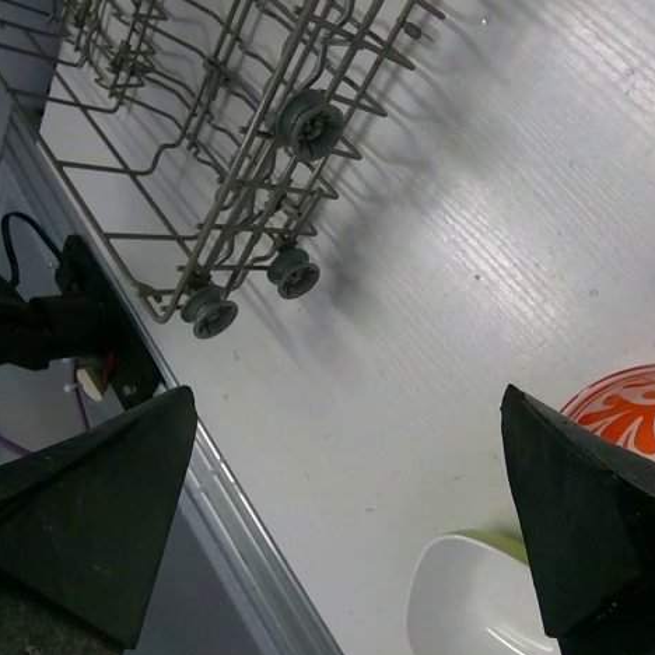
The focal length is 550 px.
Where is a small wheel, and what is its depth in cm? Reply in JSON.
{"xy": [293, 273], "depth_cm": 33.4}
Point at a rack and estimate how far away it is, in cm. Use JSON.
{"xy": [175, 97], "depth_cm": 45.0}
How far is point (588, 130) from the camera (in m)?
0.263
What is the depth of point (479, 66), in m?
0.291
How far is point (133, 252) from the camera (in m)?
0.520
